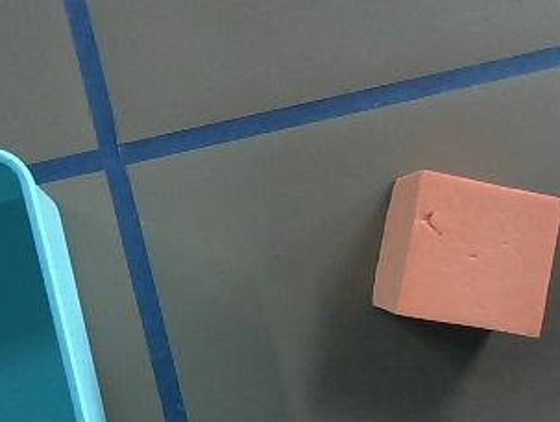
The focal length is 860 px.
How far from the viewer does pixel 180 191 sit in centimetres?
39.9

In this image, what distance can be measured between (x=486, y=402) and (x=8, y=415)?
22.3 centimetres

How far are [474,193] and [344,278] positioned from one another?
8.3 cm

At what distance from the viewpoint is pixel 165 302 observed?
39.8 centimetres

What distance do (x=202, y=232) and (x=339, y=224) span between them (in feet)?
0.211

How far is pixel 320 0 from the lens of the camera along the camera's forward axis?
1.338 feet

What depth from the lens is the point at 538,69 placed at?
417 millimetres

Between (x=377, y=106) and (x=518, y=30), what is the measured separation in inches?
3.13

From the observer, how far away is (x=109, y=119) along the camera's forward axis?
39.7 centimetres

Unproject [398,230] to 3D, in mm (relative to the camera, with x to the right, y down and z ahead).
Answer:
(52, 9, 375)

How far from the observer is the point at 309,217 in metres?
0.405

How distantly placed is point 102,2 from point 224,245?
123 millimetres

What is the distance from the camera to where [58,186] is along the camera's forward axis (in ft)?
1.297

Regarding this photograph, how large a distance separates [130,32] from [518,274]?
0.204m

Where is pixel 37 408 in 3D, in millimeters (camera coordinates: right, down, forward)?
(-109, 89, 390)

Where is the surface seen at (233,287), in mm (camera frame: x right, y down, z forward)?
(-21, 36, 401)

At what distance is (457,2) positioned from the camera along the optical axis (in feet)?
1.358

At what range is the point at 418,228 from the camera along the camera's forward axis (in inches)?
13.78
